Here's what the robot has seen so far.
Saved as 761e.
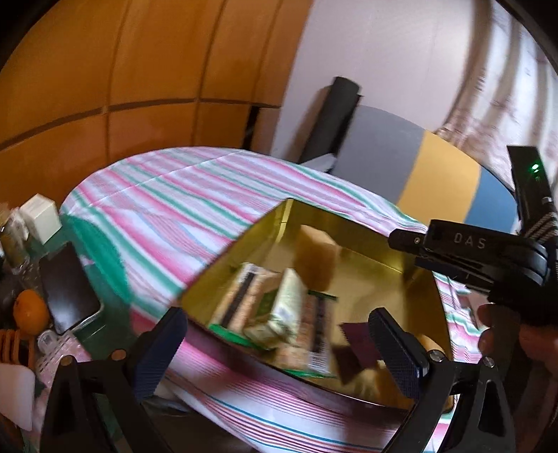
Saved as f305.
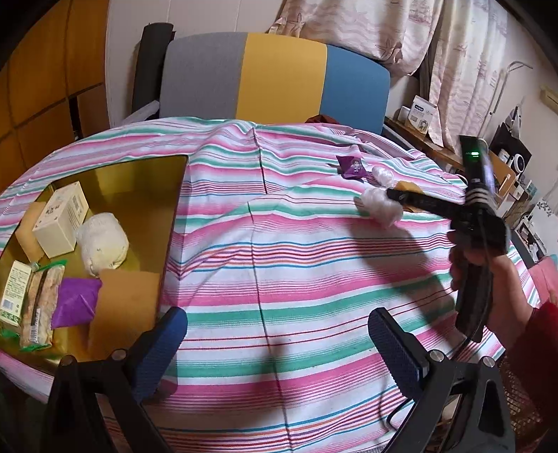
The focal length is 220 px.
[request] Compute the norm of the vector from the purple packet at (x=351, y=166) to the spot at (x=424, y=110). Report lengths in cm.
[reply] 114.4
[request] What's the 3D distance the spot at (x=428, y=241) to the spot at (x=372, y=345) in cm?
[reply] 23.1
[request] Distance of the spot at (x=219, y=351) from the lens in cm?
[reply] 14.4
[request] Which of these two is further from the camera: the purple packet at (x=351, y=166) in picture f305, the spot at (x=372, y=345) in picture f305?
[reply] purple packet at (x=351, y=166) in picture f305
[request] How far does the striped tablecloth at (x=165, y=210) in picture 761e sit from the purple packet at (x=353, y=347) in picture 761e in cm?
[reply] 34.0
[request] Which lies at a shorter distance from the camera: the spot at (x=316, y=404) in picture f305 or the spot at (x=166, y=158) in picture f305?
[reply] spot at (x=316, y=404) in picture f305
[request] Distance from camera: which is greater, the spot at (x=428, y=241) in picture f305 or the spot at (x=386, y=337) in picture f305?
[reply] spot at (x=428, y=241) in picture f305
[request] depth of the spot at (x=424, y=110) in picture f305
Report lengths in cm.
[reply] 96.6
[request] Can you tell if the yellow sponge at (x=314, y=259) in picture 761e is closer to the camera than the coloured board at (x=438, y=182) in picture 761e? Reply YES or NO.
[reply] YES
